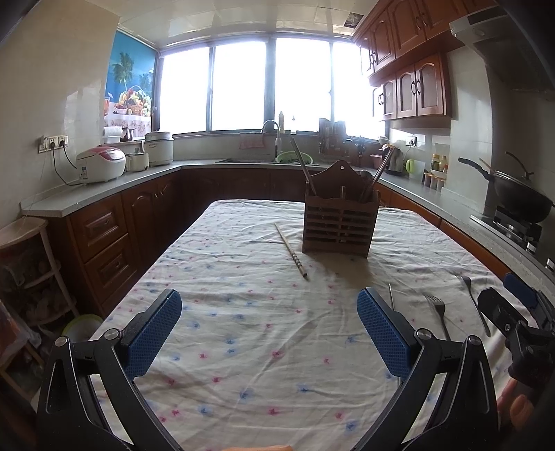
Q1. Which one's further back, point (346, 116) or point (396, 111)? Answer in JSON.
A1. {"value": "point (346, 116)"}

Q2. How far is point (311, 47) from me, looking through this camera in meters? Answer in JSON.
A2. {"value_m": 1.71}

Q3. Estimate depth: point (159, 92). (Unit: meters) Answer in JSON.
A3. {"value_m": 1.96}

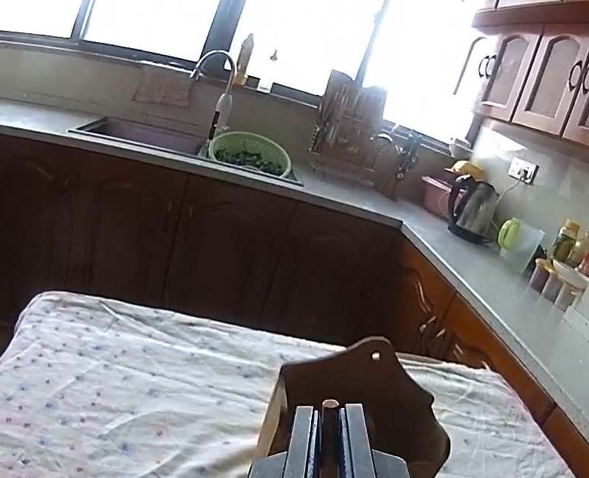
Q4. Which one's further back, point (72, 347) or point (471, 196)? Answer in JSON.
A4. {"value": "point (471, 196)"}

Q5. How far is point (343, 187) from me, looking through this camera in meters? Answer in JSON.
A5. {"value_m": 1.75}

Q6. Estimate depth: point (471, 150). (Unit: meters) Answer in JSON.
A6. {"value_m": 2.25}

